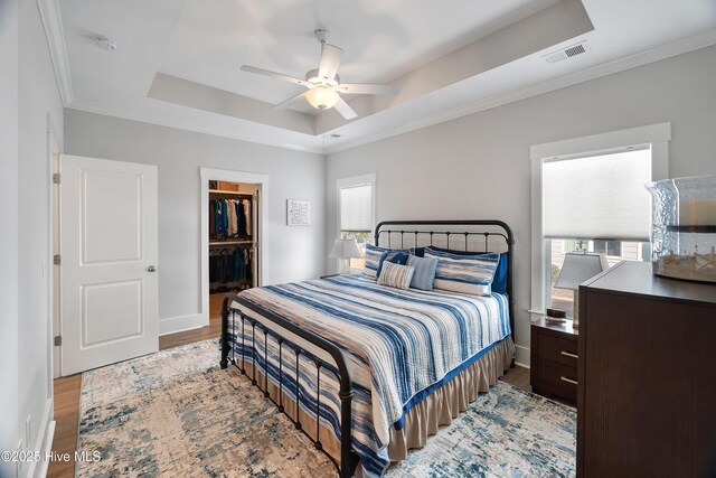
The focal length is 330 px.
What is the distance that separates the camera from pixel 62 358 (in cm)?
308

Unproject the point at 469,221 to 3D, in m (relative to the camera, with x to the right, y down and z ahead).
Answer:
(1.23, -0.20, 3.61)

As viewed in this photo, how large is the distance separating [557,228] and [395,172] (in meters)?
2.17

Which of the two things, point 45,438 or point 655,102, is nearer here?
point 45,438

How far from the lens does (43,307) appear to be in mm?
2221

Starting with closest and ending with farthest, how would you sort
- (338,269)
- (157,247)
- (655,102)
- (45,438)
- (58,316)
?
1. (45,438)
2. (655,102)
3. (58,316)
4. (157,247)
5. (338,269)

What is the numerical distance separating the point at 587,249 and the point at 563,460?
69.2 inches

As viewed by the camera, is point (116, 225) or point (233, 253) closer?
point (116, 225)

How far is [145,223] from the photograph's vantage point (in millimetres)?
3594

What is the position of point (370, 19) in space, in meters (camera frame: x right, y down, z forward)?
(0.10, -1.78, 2.66)

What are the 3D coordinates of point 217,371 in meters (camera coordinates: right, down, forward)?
(-1.34, 1.26, 3.10)

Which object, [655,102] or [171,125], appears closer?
[655,102]

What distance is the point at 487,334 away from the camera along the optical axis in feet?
8.91

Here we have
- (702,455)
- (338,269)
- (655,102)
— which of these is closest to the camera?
(702,455)

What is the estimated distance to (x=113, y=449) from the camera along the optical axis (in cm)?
205

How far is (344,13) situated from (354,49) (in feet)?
1.69

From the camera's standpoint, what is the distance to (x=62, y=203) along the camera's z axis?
3.08 meters

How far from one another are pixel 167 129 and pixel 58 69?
4.59ft

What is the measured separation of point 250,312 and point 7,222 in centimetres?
173

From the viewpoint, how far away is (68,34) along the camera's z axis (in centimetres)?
232

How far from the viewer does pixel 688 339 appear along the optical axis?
60 centimetres

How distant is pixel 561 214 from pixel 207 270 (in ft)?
14.0

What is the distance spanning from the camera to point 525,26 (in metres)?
2.58
